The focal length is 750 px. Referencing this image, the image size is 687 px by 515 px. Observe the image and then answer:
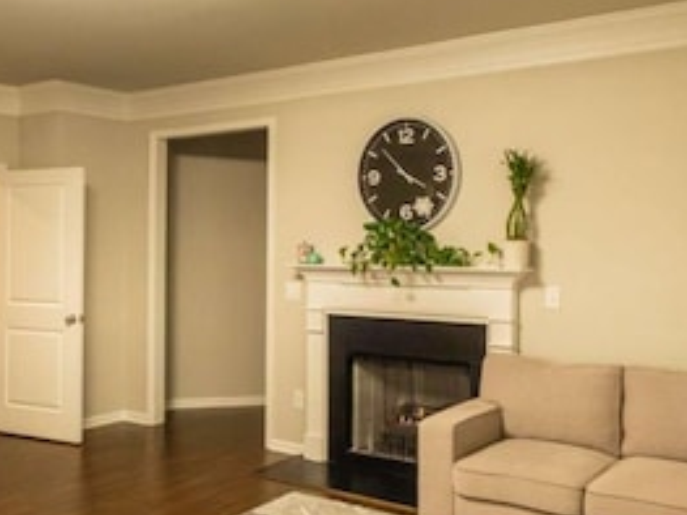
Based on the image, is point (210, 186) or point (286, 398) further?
point (210, 186)

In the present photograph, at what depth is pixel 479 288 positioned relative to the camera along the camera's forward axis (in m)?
4.37

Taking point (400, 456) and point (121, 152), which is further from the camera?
point (121, 152)

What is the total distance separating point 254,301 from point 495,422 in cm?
375

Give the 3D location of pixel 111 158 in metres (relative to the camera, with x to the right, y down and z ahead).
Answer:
(-1.83, -0.77, 6.06)

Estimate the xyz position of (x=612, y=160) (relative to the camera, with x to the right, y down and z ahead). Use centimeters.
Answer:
(145, -51, 406)

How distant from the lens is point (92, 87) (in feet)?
19.2

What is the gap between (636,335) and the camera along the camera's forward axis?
395 centimetres

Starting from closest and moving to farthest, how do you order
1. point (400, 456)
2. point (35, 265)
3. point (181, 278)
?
point (400, 456) → point (35, 265) → point (181, 278)

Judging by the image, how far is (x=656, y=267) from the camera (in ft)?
12.8

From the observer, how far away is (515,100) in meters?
4.37

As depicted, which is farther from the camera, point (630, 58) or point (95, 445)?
point (95, 445)

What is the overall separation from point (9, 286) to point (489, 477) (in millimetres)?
4149

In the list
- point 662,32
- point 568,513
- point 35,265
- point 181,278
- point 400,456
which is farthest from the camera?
point 181,278

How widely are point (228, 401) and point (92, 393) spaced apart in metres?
1.43

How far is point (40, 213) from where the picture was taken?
5.75m

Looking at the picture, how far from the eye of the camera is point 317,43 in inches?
179

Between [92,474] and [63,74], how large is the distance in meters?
2.78

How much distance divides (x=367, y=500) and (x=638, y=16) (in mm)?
2956

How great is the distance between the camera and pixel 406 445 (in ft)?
15.9

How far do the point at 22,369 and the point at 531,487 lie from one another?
414 centimetres

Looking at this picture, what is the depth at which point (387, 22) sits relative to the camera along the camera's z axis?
163 inches

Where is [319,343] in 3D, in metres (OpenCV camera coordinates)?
(-0.15, 0.58, 4.99)
